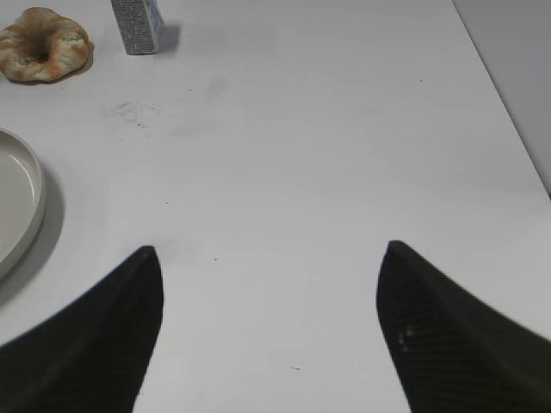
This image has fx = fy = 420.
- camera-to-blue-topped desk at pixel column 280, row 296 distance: No blue-topped desk in view.
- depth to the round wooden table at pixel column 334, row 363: Not in the image.
- pixel of the bare table: column 344, row 129
- line length the spot at column 524, row 33 to the spot at column 91, row 200: 0.525 m.
